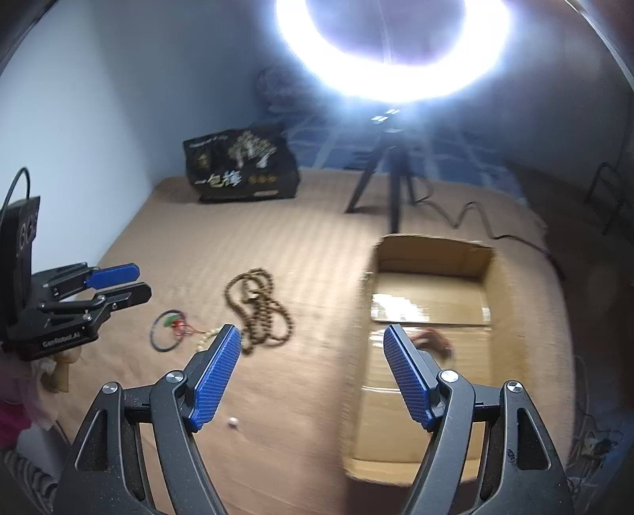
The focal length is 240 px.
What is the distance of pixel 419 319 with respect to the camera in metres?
0.265

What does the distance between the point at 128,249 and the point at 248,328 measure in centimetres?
40.0

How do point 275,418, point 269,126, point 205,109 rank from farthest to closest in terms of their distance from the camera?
point 205,109 → point 269,126 → point 275,418

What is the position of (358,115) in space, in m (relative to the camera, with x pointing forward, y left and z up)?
(0.817, -0.182, 0.576)

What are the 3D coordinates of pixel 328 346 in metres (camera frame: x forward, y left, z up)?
(0.270, -0.018, -0.096)

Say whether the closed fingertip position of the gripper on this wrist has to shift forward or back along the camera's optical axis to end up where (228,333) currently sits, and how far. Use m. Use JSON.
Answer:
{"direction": "back", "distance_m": 0.025}

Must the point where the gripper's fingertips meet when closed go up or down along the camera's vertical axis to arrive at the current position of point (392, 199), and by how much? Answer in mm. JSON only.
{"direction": "up", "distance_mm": 126}

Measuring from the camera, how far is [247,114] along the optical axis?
0.926 meters

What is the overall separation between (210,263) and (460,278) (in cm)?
38.7

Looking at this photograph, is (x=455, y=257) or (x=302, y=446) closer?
(x=302, y=446)

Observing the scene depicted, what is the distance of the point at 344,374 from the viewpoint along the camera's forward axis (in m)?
0.244

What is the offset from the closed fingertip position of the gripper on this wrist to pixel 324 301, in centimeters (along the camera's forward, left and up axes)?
(18.2, -1.4, -1.3)

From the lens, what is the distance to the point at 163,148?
0.591 metres

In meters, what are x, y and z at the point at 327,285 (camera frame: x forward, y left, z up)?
(0.327, -0.020, -0.029)

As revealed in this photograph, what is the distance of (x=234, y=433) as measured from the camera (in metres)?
0.212

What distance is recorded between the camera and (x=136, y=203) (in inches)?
21.70

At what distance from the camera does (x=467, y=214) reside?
0.376m

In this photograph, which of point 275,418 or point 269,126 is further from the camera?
point 269,126

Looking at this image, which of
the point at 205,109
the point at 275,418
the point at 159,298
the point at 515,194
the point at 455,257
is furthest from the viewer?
the point at 205,109

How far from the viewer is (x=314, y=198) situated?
460 millimetres

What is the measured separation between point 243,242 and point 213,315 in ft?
0.467

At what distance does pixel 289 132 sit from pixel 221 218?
485 millimetres

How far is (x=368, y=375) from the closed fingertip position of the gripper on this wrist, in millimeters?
147

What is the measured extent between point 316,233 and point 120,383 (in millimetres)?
408

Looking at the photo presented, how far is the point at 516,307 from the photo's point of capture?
7.52 inches

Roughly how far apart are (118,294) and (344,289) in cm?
26.2
